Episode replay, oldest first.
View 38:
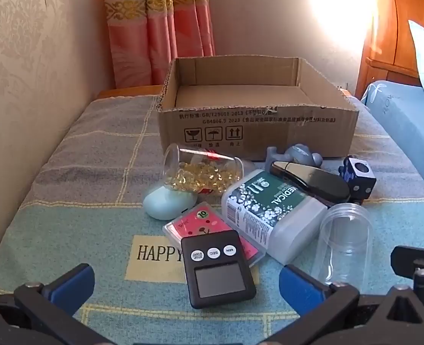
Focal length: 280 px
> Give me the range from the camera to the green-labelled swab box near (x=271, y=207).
9.5 in
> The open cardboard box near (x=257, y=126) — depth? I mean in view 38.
12.9 in
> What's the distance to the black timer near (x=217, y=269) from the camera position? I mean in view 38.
8.6 in
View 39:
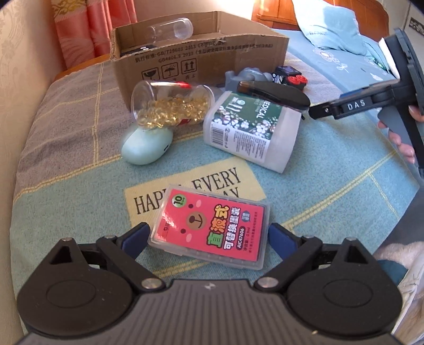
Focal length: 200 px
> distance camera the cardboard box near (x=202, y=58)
8.3 in
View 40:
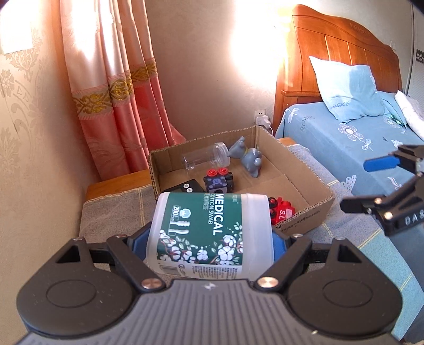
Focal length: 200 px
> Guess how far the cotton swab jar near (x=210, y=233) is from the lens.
4.6 in
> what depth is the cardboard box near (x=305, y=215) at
9.5 in
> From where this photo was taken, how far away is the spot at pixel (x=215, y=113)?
44.2 in
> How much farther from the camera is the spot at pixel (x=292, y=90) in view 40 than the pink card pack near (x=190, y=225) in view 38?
26.7 in
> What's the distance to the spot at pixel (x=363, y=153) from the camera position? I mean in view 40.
25.5 in
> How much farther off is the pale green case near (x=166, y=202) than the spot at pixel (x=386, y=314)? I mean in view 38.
8.4 in
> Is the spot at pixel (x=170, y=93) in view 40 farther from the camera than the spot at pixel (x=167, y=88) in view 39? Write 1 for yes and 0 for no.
1
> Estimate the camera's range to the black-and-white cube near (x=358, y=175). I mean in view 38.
10.4 in
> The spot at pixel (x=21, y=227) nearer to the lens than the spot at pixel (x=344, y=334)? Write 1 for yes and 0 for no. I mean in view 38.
0
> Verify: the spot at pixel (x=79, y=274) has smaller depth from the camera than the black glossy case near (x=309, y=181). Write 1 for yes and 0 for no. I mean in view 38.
1
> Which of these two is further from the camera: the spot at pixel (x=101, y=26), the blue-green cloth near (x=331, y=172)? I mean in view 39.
the spot at pixel (x=101, y=26)
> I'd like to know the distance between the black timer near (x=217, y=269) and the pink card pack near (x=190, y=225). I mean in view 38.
2.4 in
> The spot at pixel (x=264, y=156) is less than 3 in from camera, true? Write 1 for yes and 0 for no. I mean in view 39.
0
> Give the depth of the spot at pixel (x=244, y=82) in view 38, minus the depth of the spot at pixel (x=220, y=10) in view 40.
-8.1 in
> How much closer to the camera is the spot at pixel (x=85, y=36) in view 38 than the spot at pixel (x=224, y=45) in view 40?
14.6 in
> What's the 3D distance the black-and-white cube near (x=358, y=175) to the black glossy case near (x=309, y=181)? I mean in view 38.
2.2 in
